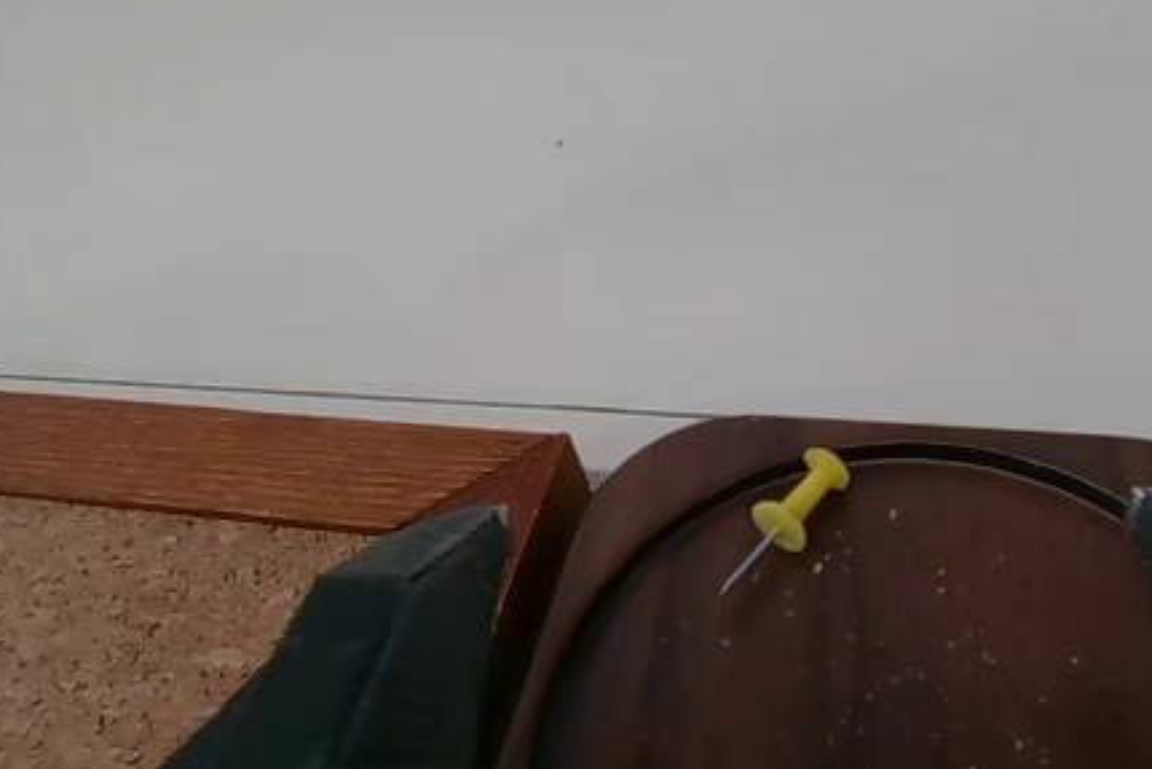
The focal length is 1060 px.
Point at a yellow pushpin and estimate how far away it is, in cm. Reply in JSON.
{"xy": [778, 518], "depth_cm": 14.4}
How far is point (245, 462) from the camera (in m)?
0.16
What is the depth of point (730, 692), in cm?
13.4
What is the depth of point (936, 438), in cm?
15.0
